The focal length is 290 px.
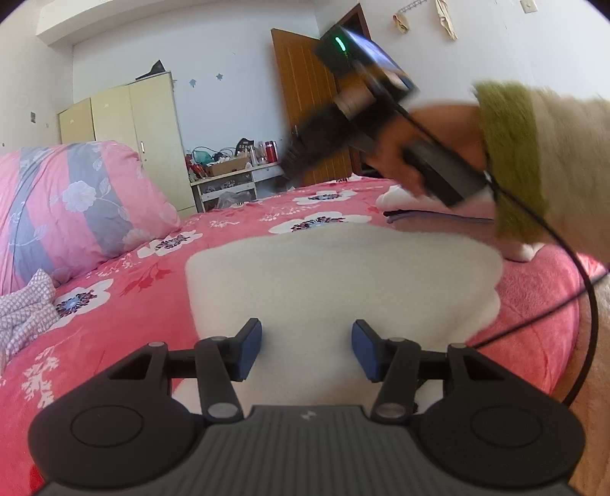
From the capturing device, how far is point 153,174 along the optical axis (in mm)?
1957

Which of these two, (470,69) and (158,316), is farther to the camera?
(470,69)

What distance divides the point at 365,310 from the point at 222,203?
206.6 centimetres

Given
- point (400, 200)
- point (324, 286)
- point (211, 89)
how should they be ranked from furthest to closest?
point (211, 89)
point (400, 200)
point (324, 286)

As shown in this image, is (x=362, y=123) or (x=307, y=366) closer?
(x=307, y=366)

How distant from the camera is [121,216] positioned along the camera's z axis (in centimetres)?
78.5

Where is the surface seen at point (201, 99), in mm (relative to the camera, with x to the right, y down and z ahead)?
(-990, -1546, 2263)

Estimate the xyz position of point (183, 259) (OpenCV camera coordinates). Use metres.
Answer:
(-0.296, -0.010, 0.643)

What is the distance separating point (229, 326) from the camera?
0.577ft

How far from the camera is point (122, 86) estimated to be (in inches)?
63.37

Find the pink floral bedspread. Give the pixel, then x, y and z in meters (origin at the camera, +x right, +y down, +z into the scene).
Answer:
[126,336], at (-0.240, 0.097, 0.319)

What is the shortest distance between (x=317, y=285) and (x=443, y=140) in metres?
0.15

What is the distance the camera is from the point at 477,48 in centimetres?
109.4

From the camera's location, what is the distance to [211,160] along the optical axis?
92.11 inches

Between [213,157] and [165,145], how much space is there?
0.51m

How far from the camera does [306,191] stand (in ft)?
4.39

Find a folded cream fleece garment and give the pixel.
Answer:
(343, 275)

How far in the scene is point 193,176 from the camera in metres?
2.19

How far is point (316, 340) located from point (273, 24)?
3.36m
